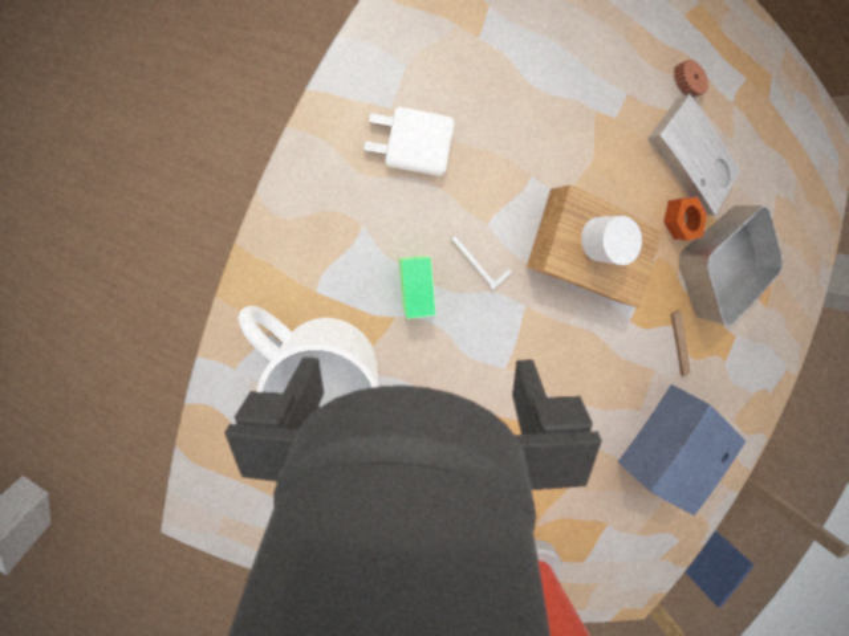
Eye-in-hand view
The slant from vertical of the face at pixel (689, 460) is 90 deg.
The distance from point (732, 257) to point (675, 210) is 11.6 cm.
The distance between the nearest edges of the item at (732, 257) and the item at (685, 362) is 2.1 cm.
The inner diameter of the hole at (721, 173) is 3.0 cm.
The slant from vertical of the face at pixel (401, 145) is 90 deg.
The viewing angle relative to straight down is 14 deg.
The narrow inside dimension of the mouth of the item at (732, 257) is 7.8 cm.
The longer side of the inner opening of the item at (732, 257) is 12.0 cm.
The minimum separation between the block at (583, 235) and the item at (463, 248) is 1.4 cm.
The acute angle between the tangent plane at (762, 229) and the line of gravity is 0 deg.
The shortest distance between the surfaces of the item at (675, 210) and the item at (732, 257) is 0.7 cm.
